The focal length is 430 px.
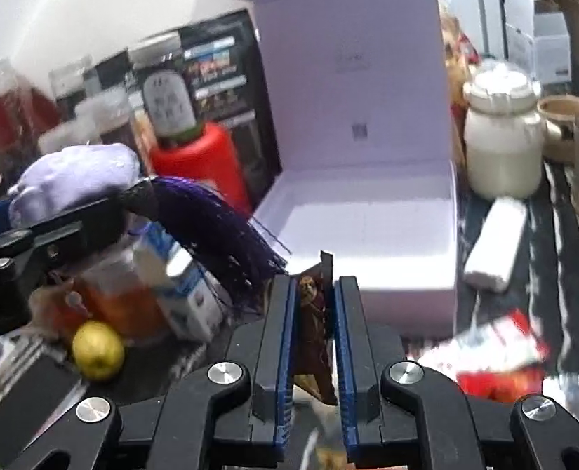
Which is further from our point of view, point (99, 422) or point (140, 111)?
point (140, 111)

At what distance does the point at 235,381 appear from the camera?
0.266 ft

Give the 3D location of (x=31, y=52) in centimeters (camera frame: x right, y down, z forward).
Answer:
(-33.0, -21.6, 43.8)

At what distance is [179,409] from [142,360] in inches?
14.90

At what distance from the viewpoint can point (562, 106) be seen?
514 mm

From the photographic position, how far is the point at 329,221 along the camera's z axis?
541 millimetres

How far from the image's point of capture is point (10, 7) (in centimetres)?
41.4

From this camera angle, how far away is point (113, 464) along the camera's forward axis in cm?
6.6

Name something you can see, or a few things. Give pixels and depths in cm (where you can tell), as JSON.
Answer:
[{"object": "cream lidded jar", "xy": [502, 137], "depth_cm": 42.6}, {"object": "dark red snack wrapper", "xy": [314, 329], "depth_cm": 12.3}, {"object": "purple fringe", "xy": [217, 231]}, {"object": "red bottle", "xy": [200, 161], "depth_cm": 45.2}, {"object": "small yellow fruit", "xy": [98, 348], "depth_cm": 37.8}]

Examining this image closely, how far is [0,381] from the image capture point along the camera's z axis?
38.5cm

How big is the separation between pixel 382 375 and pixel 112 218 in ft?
0.413

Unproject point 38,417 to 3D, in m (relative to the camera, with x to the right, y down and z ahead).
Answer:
(-0.250, 0.192, 0.354)

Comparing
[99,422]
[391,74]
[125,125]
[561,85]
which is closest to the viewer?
[99,422]

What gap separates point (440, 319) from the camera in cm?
34.8

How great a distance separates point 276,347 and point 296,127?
1.542ft

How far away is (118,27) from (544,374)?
0.677 meters

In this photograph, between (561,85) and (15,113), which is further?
(561,85)

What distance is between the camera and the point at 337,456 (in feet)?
0.834
